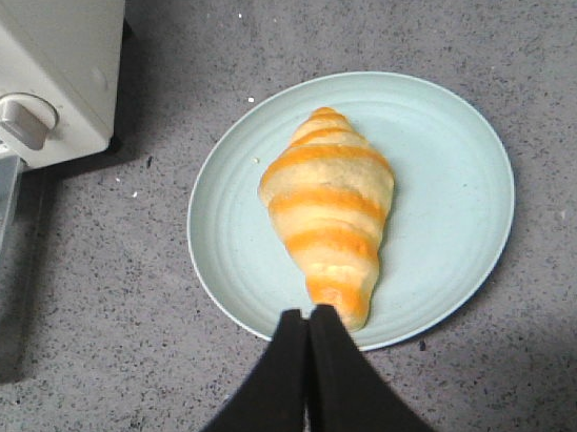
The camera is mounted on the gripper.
[request] Left or right: where is the pale green plate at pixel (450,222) relative to the jaws? Tell me briefly.
[reply] Right, I think.
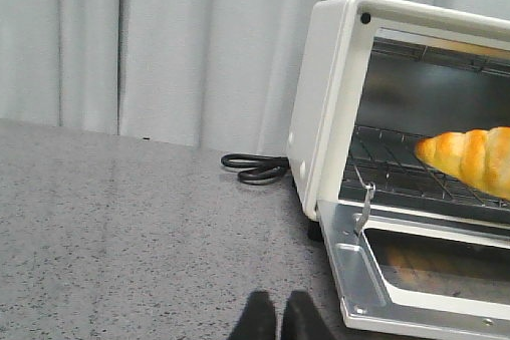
[request] Left or right: where is the bread relative to the jaws? Tell me briefly.
[reply] Right, I think.
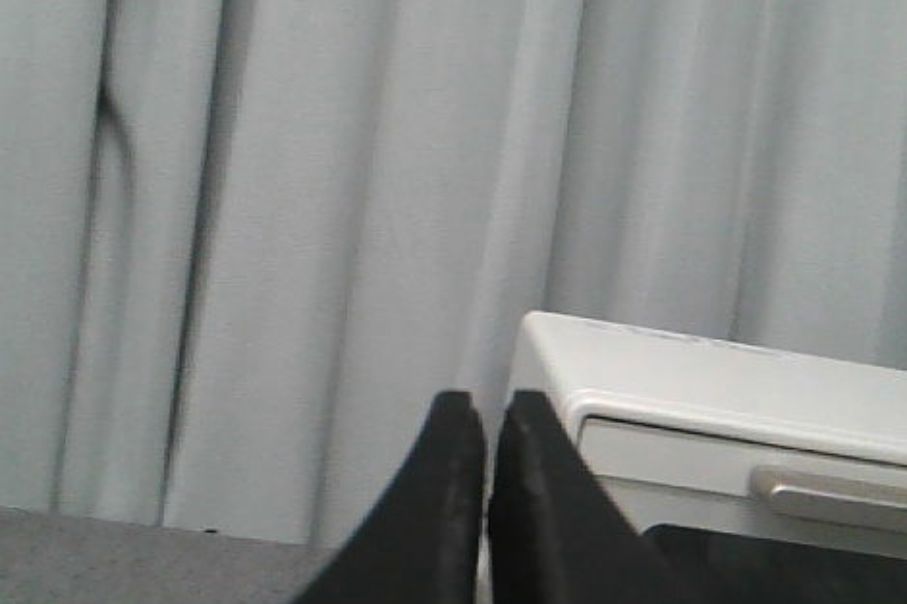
[request] Left or right: where is the cream-white oven relative to the jaws? Tell me briefly.
[reply] Right, I think.
